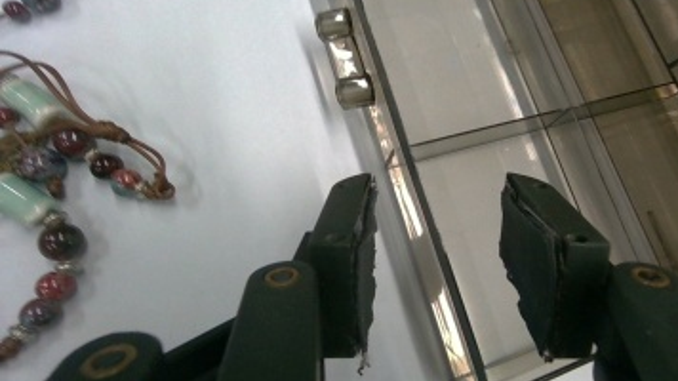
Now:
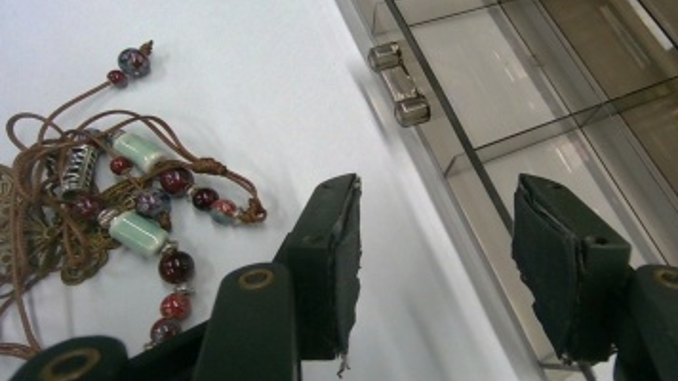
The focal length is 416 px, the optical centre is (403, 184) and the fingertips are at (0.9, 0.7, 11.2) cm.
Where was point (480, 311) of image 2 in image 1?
[401, 319]
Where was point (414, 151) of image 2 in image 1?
[357, 135]
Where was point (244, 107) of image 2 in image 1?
[169, 63]
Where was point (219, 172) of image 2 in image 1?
[120, 139]
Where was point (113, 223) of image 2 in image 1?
out of view
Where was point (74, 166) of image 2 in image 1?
out of view
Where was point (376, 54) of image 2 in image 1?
[323, 20]
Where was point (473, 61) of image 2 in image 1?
[440, 40]
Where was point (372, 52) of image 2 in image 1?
[320, 17]
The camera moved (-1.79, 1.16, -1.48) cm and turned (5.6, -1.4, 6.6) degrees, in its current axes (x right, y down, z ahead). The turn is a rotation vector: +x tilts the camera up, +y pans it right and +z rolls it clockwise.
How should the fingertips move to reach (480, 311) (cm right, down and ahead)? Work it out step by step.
In image 1: (401, 319)
Lens distortion: small
Corrected for the turn = (401, 319) rotated by (-5.6, 1.4, -6.6) degrees = (430, 364)
Parallax in y = 364 - 311 = 53 px
Pixels from centre = 364 - 184 = 180 px
Depth = (focal length * move down - pixels from centre * move ahead) / parallax = (416 * 1.16 - 180 * (-1.48)) / 53 = (482.56 - (-266.4)) / 53 = 748.96 / 53 = 14.1 cm
Right of the camera = (x - centre x) * depth / focal length = (480 - 403) * 14.1 / 416 = 2.6 cm
Down from the camera = (y - centre y) * depth / focal length = (311 - 184) * 14.1 / 416 = 4.3 cm
Offset = (right, down, depth) - fingertips = (2.6, 4.3, 14.1) - (0.9, 0.7, 11.2) = (1.7, 3.6, 2.9) cm
Between the fingers? no
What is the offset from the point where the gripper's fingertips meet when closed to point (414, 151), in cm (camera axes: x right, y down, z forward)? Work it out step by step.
In image 1: (357, 135)
Lens distortion: small
Corrected for the turn = (357, 135) rotated by (-5.6, 1.4, -6.6) degrees = (365, 181)
Parallax in x = 365 - 414 = -49 px
Pixels from centre = 365 - 403 = -38 px
Depth = (focal length * move right - pixels from centre * move ahead) / parallax = (416 * (-1.79) - (-38) * (-1.48)) / (-49) = (-744.64 - 56.24) / (-49) = -800.88 / (-49) = 16.3 cm
Right of the camera = (x - centre x) * depth / focal length = (414 - 403) * 16.3 / 416 = 0.4 cm
Down from the camera = (y - centre y) * depth / focal length = (151 - 184) * 16.3 / 416 = -1.3 cm
Offset = (right, down, depth) - fingertips = (0.4, -1.3, 16.3) - (0.9, 0.7, 11.2) = (-0.5, -2.0, 5.1) cm
Between the fingers? no
